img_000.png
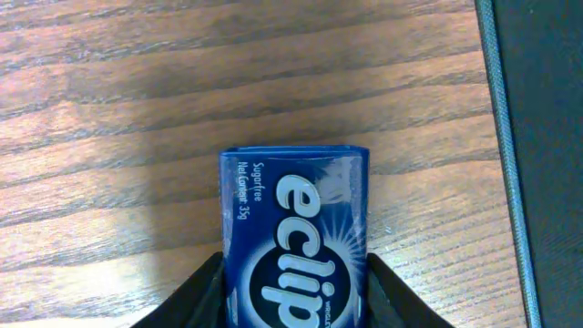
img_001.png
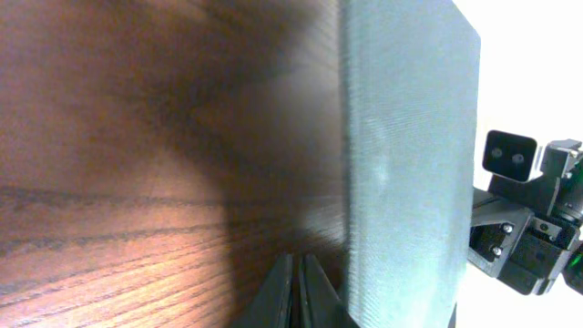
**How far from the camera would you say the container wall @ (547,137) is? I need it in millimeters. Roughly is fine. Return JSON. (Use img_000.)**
{"value_mm": 100}

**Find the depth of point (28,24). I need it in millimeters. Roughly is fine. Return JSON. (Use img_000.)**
{"value_mm": 83}

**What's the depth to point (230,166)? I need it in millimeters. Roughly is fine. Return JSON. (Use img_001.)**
{"value_mm": 147}

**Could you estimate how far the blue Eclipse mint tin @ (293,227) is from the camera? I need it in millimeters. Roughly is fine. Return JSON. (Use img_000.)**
{"value_mm": 76}

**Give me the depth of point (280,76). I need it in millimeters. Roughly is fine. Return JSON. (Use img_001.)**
{"value_mm": 174}

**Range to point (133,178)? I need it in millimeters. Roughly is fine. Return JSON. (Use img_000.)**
{"value_mm": 92}

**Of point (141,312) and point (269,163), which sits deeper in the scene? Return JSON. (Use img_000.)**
{"value": "point (141,312)"}

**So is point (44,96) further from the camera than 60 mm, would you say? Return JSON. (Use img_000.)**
{"value": true}

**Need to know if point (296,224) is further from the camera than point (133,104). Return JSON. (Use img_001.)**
{"value": true}

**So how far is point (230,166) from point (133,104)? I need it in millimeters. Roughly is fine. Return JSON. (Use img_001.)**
{"value_mm": 52}

